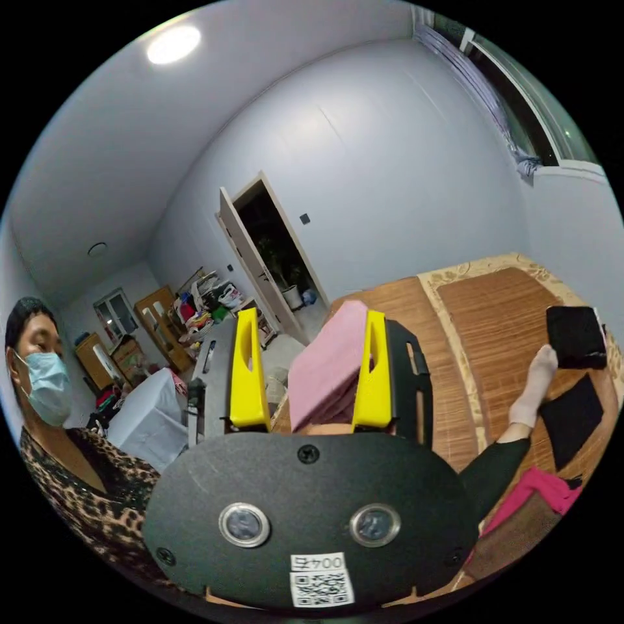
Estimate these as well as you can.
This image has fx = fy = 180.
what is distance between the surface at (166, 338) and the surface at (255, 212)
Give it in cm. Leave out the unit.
357.1

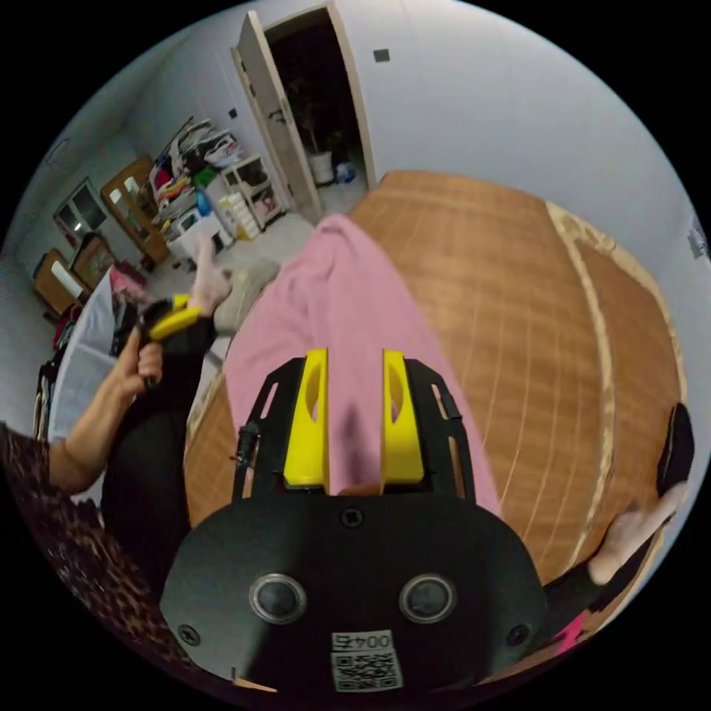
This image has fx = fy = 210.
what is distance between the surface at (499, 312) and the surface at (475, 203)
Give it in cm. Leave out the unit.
54.5

